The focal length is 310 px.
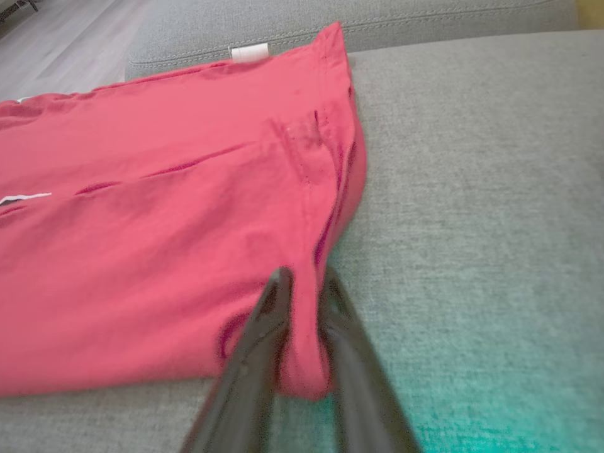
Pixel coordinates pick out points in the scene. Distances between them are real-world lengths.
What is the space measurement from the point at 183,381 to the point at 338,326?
0.160ft

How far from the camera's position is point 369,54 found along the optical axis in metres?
0.22

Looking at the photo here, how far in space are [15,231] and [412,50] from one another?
238 millimetres

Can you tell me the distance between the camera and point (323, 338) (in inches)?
2.90

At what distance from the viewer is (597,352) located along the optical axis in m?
0.07

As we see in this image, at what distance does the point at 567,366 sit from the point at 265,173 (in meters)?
0.11

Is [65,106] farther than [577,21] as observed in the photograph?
No

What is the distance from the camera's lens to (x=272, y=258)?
98mm

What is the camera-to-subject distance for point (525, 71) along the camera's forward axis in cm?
16.5

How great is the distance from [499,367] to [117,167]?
0.17 m

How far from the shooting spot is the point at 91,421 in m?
0.08

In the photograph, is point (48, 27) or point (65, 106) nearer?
point (65, 106)

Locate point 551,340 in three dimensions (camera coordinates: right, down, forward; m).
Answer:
(0.065, 0.030, 0.078)

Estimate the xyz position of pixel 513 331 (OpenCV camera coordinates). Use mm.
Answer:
(57, 28, 81)

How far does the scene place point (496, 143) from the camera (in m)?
0.13

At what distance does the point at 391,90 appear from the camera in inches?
6.60

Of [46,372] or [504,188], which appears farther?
[504,188]
